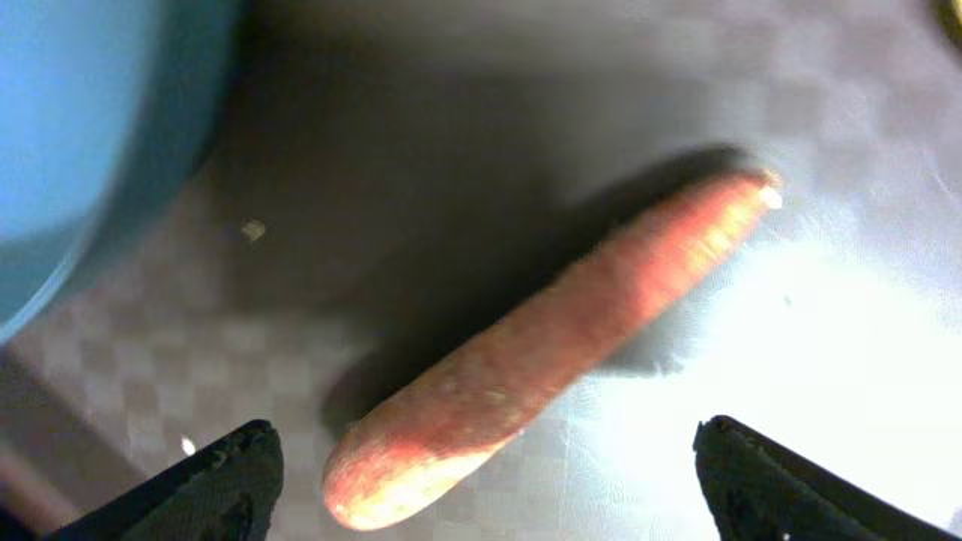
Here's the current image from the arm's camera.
Q: how far do the fingers have to go forward to get to the carrot @ (442, 426)
A: 0.5 inches
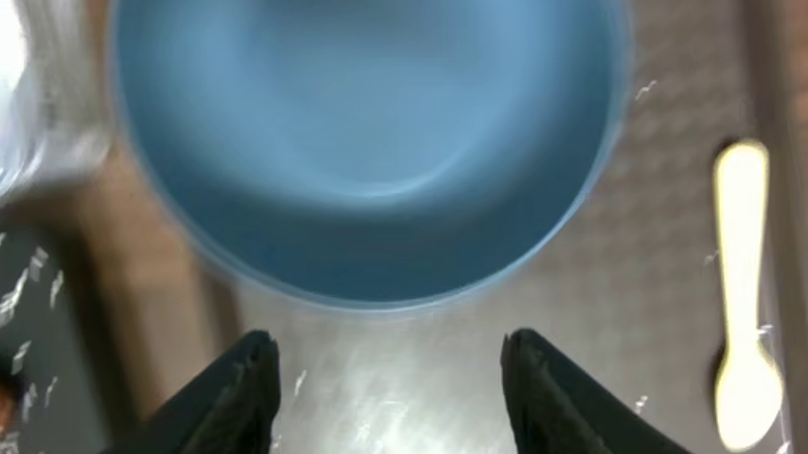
Q: how far do the fingers have to go forward to get to the spoon @ (750, 385)
A: 4.7 inches
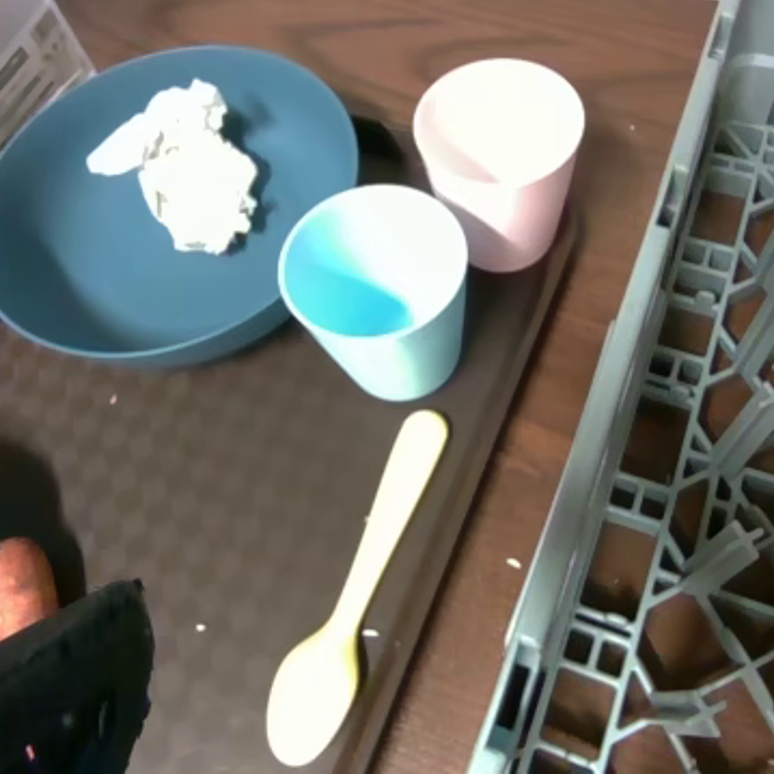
Q: how far do the fingers have to go forward to get to the spoon @ (318, 675)
A: 5.6 inches
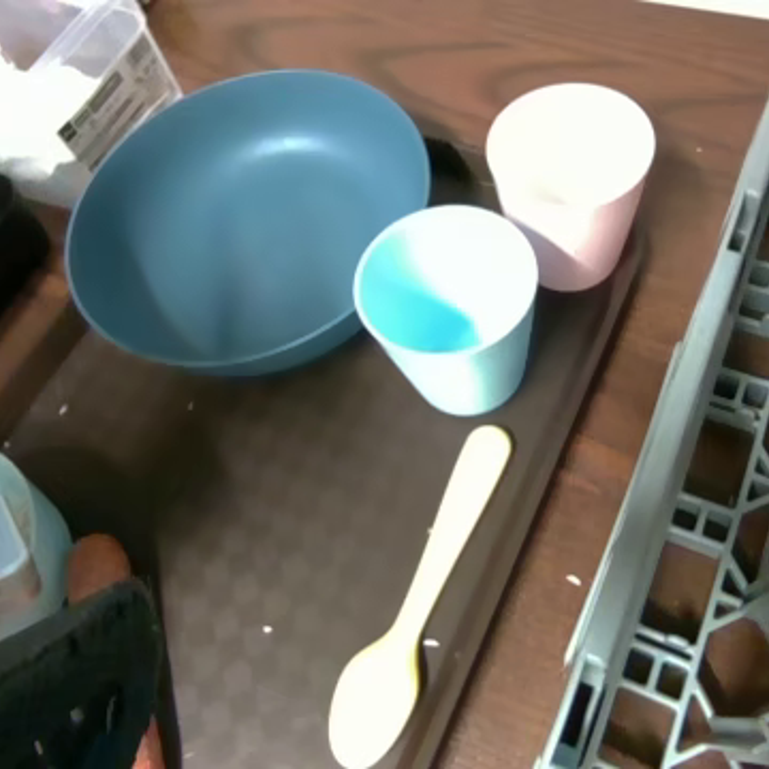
Q: how far do the fingers have to go forward to get to the spoon @ (379, 680)
A: 5.6 inches
